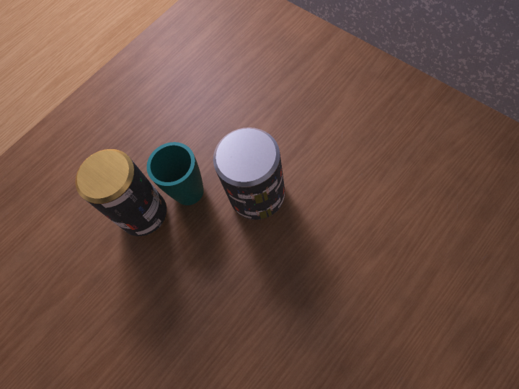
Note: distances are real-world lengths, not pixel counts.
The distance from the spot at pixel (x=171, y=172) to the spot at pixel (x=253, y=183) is 15.1 centimetres.
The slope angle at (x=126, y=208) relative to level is 90°.
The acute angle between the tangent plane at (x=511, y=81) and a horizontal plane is 90°.
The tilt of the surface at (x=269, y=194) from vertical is 0°.
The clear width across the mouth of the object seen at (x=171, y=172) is 4.9 centimetres.
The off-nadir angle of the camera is 24°.
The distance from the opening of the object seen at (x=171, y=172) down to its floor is 8.0 centimetres.
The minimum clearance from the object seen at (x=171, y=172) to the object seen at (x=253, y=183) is 2.8 centimetres.
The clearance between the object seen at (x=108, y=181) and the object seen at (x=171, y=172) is 0.5 centimetres.
